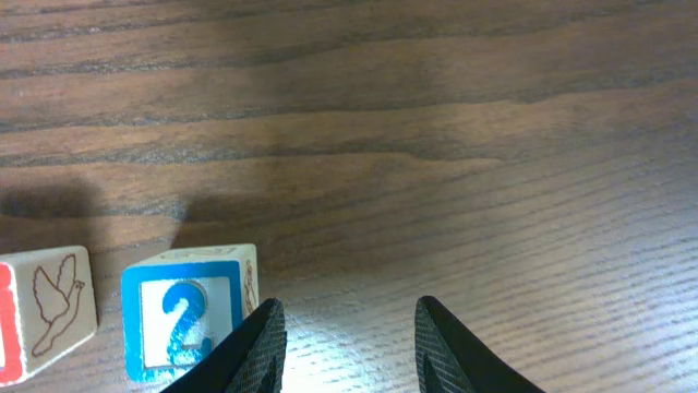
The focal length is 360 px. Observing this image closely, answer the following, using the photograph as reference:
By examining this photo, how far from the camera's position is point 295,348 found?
0.122 m

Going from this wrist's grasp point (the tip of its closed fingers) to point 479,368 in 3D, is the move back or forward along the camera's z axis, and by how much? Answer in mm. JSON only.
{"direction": "back", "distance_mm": 35}

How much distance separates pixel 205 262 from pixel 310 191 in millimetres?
45

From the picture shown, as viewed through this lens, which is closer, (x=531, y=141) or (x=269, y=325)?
(x=269, y=325)

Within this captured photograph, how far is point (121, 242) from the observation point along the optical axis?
0.116 m

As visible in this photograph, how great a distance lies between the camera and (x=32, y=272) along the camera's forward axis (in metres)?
0.091

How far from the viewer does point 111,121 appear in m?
0.117

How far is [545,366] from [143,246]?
151 millimetres

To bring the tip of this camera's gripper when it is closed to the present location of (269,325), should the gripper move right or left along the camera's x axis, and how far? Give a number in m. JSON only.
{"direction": "left", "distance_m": 0.017}

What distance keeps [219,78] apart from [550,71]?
4.79 inches

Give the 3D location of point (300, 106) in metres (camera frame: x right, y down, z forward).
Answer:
(-0.016, -0.031, 0.123)

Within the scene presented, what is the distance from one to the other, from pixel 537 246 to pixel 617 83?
0.071 meters

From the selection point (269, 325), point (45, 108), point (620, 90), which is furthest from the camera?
point (620, 90)

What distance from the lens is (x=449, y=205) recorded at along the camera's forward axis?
0.422 feet

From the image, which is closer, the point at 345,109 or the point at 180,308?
the point at 180,308

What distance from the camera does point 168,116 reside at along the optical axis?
11.9 centimetres

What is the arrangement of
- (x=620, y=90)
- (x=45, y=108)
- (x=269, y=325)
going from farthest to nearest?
1. (x=620, y=90)
2. (x=45, y=108)
3. (x=269, y=325)

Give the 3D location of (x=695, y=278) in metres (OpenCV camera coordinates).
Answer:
(0.138, 0.033, 0.139)

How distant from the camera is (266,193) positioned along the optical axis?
12.2 cm

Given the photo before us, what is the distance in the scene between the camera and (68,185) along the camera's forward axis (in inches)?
4.53

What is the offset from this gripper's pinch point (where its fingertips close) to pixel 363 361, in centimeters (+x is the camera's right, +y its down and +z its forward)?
(0.7, 2.4, 3.0)

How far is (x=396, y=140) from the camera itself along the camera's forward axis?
127 millimetres

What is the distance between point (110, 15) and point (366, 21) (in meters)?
0.087

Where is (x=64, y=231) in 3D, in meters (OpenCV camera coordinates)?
(-0.092, 0.012, 0.115)

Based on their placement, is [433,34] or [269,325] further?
[433,34]

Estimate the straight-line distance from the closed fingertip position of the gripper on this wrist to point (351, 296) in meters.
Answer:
0.030

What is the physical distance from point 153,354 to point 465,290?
3.96 inches
